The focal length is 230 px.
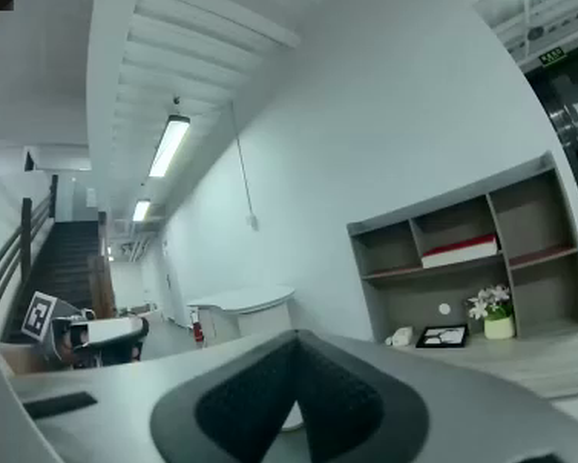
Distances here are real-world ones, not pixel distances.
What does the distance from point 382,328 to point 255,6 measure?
2075 mm

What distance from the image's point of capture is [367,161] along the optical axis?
1.10m

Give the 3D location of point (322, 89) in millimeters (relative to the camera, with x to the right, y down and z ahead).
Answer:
(203, -871, 1248)

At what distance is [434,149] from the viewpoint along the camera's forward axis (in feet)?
2.75

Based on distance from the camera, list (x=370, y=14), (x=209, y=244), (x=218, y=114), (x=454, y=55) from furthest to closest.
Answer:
1. (x=209, y=244)
2. (x=218, y=114)
3. (x=370, y=14)
4. (x=454, y=55)

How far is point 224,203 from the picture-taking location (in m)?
2.34

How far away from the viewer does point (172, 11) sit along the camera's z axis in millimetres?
1040

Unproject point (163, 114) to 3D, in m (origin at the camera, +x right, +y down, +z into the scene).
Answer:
(-1.312, -1.174, 2.034)

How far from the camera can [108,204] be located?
348.1 cm

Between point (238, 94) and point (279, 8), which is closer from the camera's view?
point (279, 8)

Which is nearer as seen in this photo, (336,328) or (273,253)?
(336,328)

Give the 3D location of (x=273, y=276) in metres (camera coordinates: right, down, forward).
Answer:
(-0.120, 0.354, 1.793)

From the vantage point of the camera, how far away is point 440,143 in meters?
0.81

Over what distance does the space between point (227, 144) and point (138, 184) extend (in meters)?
2.18

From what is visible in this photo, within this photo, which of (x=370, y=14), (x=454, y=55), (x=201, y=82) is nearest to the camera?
(x=454, y=55)

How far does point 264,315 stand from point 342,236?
59.1 centimetres

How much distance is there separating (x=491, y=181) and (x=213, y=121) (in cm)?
257.8

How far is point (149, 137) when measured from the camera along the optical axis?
2332 mm

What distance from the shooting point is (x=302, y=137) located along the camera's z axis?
1.42 metres

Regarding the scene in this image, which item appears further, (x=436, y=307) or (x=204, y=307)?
(x=204, y=307)

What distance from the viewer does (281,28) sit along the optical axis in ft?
3.89

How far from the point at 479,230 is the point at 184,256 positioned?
3.78 meters

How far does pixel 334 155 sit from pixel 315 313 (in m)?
1.01
